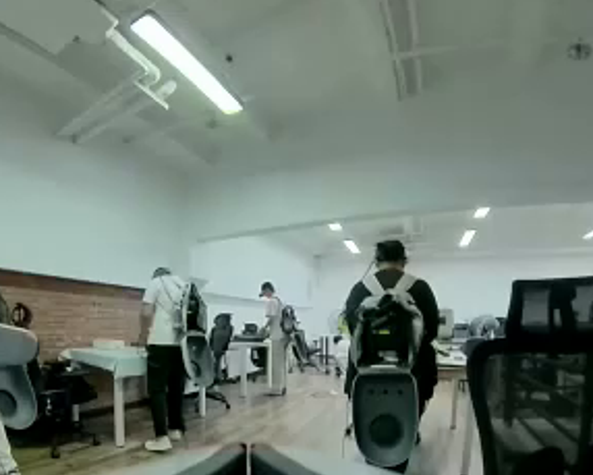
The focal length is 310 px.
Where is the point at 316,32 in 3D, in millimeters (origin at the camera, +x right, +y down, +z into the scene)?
(184, -1615, 2301)

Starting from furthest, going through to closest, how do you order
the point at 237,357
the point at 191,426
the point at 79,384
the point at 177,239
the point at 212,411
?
the point at 237,357
the point at 177,239
the point at 212,411
the point at 191,426
the point at 79,384

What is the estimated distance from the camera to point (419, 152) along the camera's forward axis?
293.7cm

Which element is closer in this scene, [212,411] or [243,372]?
[212,411]

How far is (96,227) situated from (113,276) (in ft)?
1.733

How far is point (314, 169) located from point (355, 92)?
86.7cm

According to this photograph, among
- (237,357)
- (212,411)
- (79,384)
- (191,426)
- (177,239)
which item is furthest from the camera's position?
(237,357)

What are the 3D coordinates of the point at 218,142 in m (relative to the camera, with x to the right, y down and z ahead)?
(-0.868, -1.111, 3.487)

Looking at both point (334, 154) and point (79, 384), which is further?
point (334, 154)

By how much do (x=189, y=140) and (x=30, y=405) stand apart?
355.5cm

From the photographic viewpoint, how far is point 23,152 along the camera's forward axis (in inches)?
83.26

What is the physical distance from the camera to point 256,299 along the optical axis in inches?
186.71

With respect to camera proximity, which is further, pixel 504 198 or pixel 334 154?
pixel 334 154

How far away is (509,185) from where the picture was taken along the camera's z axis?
2.608 m

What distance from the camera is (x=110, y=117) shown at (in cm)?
233.0

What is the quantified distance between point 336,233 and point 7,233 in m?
4.132

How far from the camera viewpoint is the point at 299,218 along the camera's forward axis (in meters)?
3.335

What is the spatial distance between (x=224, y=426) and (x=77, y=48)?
3.511m

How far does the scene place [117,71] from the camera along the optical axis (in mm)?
2232

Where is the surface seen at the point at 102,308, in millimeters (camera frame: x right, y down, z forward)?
(-1896, 657, 2650)

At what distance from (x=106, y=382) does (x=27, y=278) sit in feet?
4.296

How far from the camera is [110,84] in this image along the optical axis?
230.9 cm

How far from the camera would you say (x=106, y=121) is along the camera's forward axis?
234.8 centimetres
